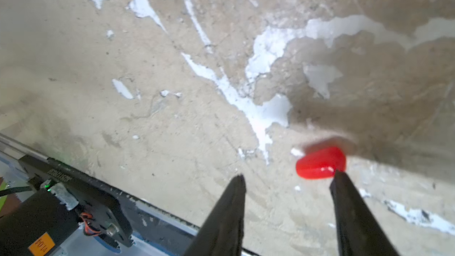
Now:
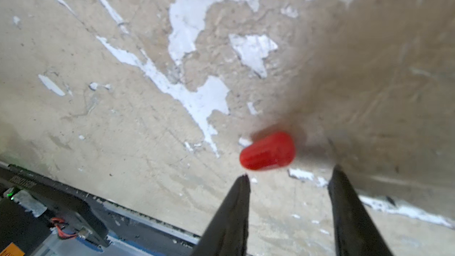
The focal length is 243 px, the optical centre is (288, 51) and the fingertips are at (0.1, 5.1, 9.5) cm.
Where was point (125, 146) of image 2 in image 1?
[177, 148]
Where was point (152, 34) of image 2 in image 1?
[233, 56]
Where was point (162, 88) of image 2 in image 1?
[230, 100]
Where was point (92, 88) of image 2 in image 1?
[162, 95]
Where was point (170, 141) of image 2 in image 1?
[224, 147]
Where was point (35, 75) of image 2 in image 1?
[109, 79]
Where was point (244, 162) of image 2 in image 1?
[293, 171]
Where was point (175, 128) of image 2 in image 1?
[232, 135]
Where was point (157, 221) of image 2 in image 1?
[187, 223]
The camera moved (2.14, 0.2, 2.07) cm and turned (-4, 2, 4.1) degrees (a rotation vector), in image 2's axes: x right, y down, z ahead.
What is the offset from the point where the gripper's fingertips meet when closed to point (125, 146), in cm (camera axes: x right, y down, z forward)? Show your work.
Same point in image 1: (177, 148)
Lens distortion: small
Without the rotation = (177, 148) rotated by (4, -2, -4.1) degrees = (176, 138)
Parallax in x = 176 - 125 = 51 px
Pixels from centre = 176 - 288 = -112 px
Depth = (focal length * move right - pixels from centre * move ahead) / parallax = (243 * 2.14 - (-112) * 2.07) / 51 = (520.02 - (-231.84)) / 51 = 751.86 / 51 = 14.7 cm
Right of the camera ≈ -9.9 cm
Down from the camera ≈ 5.4 cm
From the fingertips = (right, down, depth) - fingertips = (-9.9, 5.4, 14.7) - (0.1, 5.1, 9.5) = (-10.0, 0.3, 5.2) cm
Between the fingers? no
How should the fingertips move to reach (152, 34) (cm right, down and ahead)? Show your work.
Same point in image 1: (233, 56)
Lens distortion: small
Without the rotation = (233, 56) rotated by (4, -2, -4.1) degrees = (224, 43)
Parallax in x = 224 - 152 = 72 px
Pixels from centre = 224 - 288 = -64 px
Depth = (focal length * move right - pixels from centre * move ahead) / parallax = (243 * 2.14 - (-64) * 2.07) / 72 = (520.02 - (-132.48)) / 72 = 652.5 / 72 = 9.1 cm
Right of the camera = (x - centre x) * depth / focal length = (152 - 288) * 9.1 / 243 = -5.1 cm
Down from the camera = (y - centre y) * depth / focal length = (34 - 51) * 9.1 / 243 = -0.6 cm
From the fingertips = (right, down, depth) - fingertips = (-5.1, -0.6, 9.1) - (0.1, 5.1, 9.5) = (-5.2, -5.7, -0.4) cm
Between the fingers? no
